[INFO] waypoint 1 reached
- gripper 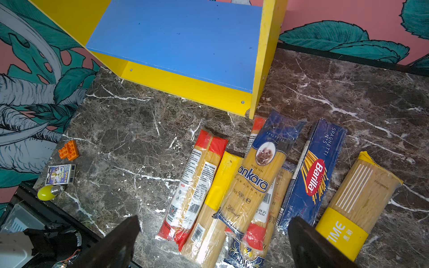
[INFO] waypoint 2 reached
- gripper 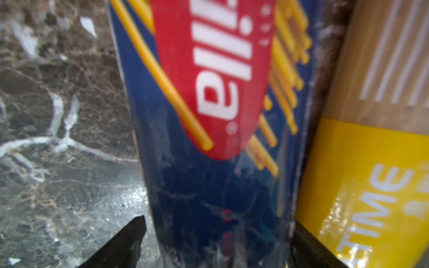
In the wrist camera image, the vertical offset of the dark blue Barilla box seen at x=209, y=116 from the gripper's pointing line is 7.4 cm up.
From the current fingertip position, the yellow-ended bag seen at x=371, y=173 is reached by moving 7.9 cm to the right, 4.0 cm up and 0.4 cm back.
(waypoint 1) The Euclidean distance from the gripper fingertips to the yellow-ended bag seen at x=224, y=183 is 29.9 cm.
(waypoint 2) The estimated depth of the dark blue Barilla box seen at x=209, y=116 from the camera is 4.2 cm.
